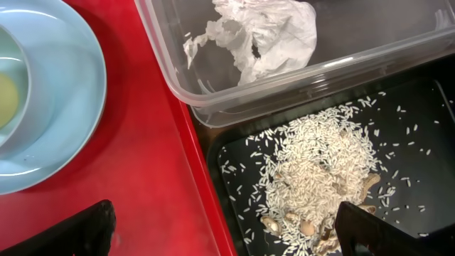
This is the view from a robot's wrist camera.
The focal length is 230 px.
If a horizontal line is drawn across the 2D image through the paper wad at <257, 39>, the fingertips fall below it.
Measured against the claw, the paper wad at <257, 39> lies right.
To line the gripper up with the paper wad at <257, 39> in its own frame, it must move 59 millimetres up.
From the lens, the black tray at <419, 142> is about 231 millimetres away.
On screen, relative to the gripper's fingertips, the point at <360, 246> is lower.
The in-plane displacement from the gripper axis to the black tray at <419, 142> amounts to 195 millimetres right and 39 millimetres down.
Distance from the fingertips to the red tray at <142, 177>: 141 millimetres.
